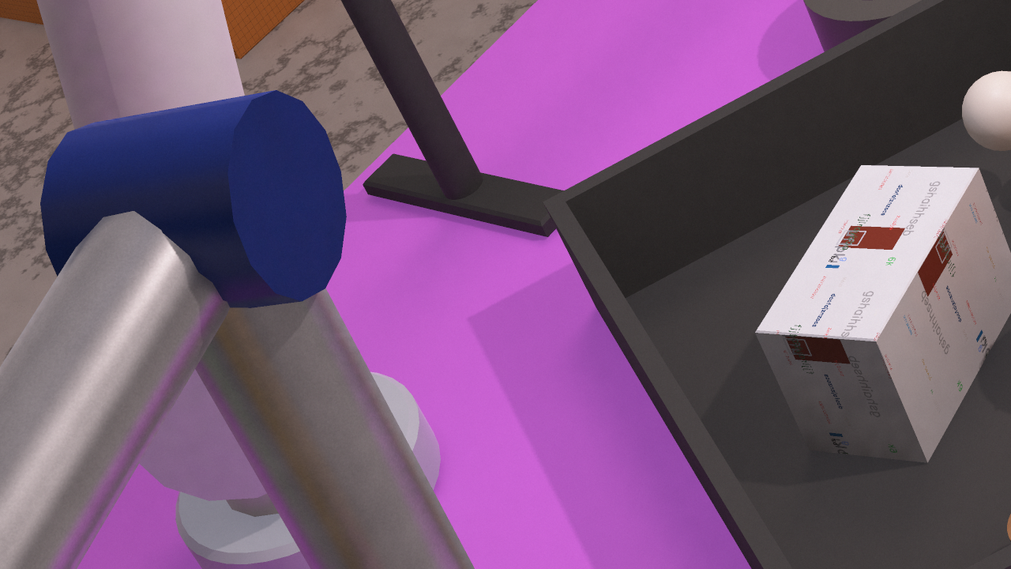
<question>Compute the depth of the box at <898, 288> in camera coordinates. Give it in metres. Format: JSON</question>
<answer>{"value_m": 1.14}</answer>
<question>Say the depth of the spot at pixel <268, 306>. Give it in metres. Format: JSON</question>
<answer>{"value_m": 0.75}</answer>
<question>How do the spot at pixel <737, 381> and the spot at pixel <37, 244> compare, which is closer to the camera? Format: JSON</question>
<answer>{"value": "spot at pixel <737, 381>"}</answer>
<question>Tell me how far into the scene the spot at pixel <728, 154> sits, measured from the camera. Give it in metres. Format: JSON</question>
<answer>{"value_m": 1.33}</answer>
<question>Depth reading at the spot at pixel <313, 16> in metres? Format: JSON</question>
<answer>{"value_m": 3.80}</answer>
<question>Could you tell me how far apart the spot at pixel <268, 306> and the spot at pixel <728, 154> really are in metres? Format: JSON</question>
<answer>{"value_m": 0.61}</answer>
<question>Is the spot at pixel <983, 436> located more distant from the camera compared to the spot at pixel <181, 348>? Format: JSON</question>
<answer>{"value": true}</answer>
